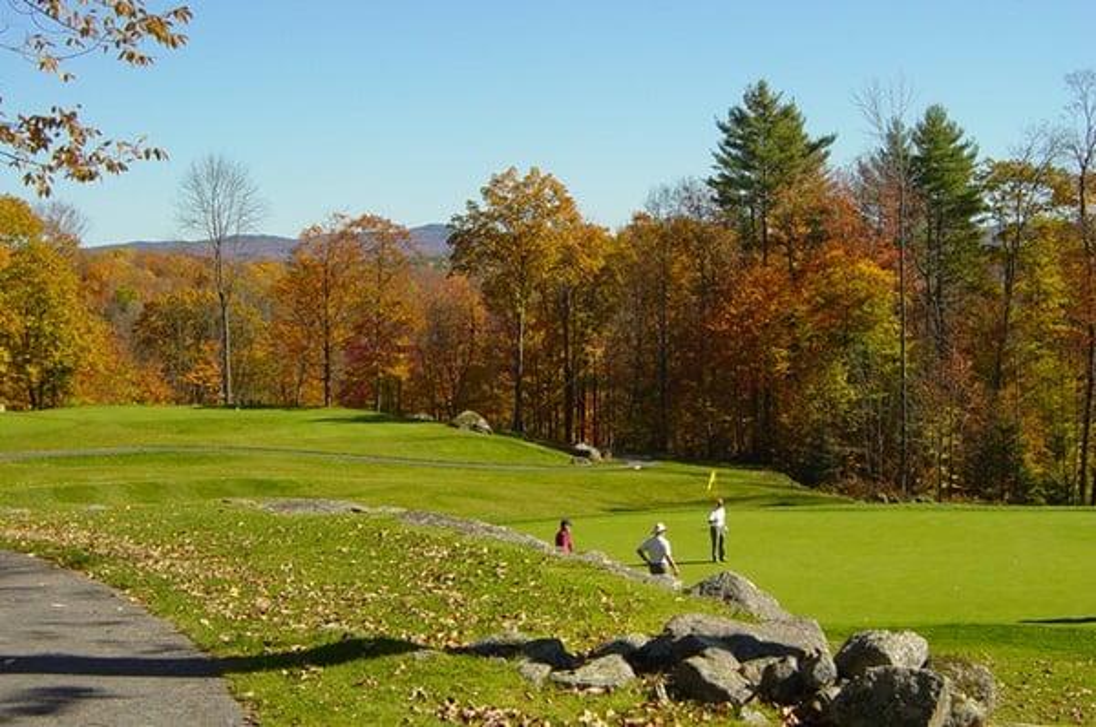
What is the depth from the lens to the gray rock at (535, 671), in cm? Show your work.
Edge pixels: (518, 671), (552, 671)
Physical span parallel to the image plane ~ 35.7 cm
Span in pixels = 552 - 518 = 34 px
Focal length ~ 1090 px
Distance = focal length * physical span / span in pixels = 1090 * 35.7 / 34 = 1144.5 cm
